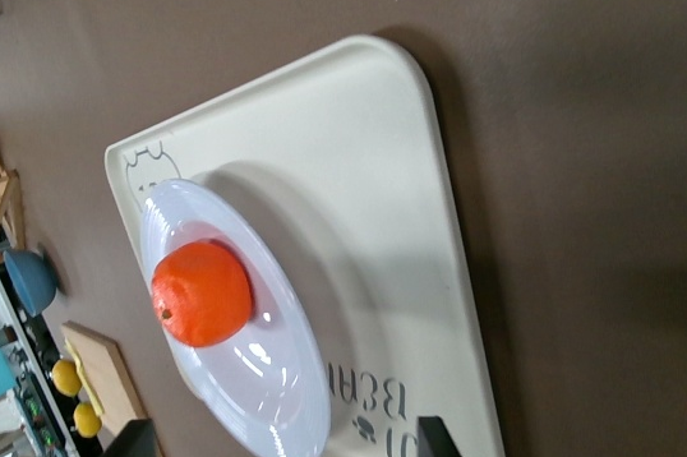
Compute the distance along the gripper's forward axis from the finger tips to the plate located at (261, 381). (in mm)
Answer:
240 millimetres
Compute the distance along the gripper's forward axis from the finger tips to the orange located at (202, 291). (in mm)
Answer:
170 millimetres
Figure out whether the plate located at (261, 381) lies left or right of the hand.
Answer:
left
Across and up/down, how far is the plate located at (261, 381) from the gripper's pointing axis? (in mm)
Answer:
36 millimetres left, 79 millimetres down
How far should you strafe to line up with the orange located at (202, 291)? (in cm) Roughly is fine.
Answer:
7 centimetres left
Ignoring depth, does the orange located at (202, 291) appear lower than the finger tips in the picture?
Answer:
no
